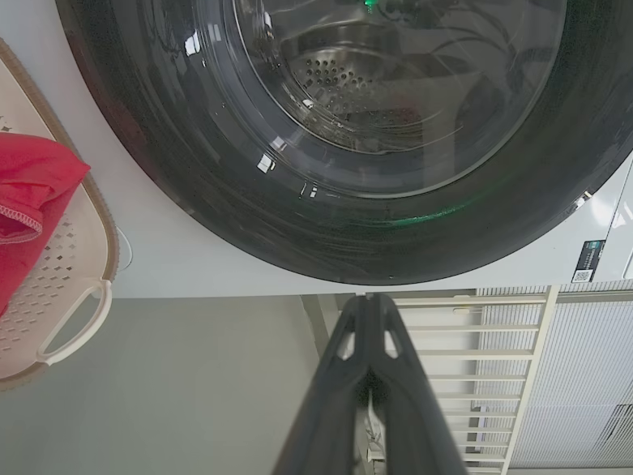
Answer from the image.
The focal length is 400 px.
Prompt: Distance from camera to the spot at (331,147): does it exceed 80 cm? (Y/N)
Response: N.

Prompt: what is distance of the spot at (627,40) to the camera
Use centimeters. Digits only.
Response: 27.5

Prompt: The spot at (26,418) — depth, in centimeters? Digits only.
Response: 52.6

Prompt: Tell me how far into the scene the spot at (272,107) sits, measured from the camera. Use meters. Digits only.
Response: 0.420

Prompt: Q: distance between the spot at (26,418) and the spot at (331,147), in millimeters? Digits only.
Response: 516

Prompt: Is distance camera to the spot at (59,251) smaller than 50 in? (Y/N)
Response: Y.

